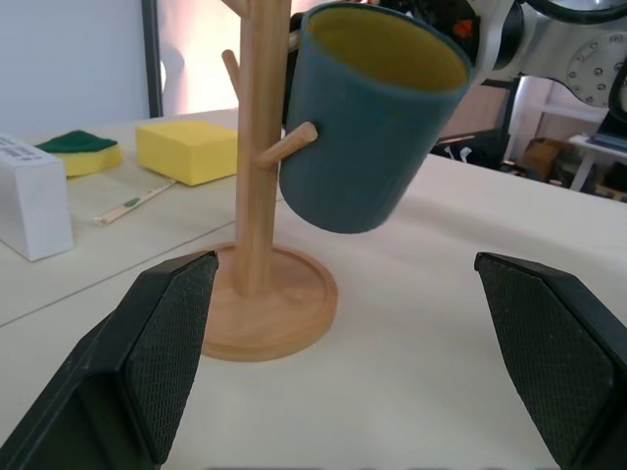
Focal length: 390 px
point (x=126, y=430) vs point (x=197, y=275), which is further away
point (x=197, y=275)

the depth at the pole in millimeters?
218 mm

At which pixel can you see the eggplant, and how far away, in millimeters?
not in view

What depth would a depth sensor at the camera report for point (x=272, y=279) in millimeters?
296 mm

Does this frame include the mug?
yes

